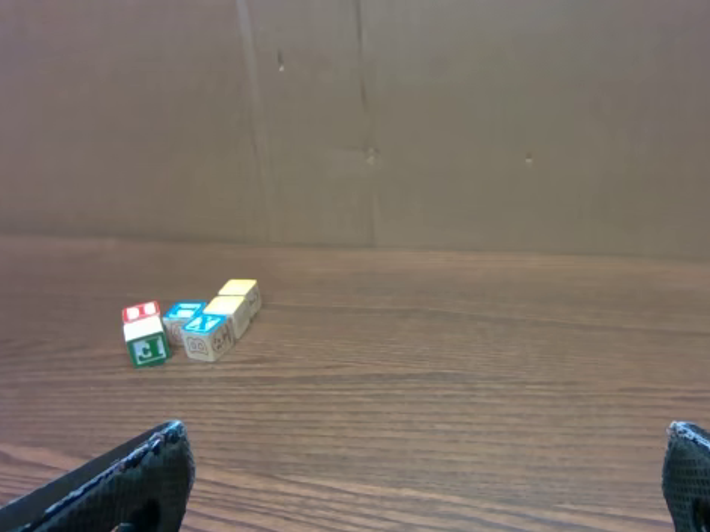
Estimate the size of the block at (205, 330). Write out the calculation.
Physical size ≈ 4.2 cm
Endpoints: (201, 315), (213, 360)
Size in the image = sqrt((213 - 201)^2 + (360 - 315)^2) = 47 px
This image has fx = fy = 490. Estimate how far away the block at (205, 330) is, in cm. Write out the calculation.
Distance from the camera = focal length * physical size / size in the image = 490 * 4.2 / 47 = 43.8 cm
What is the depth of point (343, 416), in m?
0.368
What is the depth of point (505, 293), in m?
0.533
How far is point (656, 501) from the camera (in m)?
0.294
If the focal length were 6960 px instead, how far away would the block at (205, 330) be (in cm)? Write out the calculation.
Distance from the camera = focal length * physical size / size in the image = 6960 * 4.2 / 47 = 622.0 cm
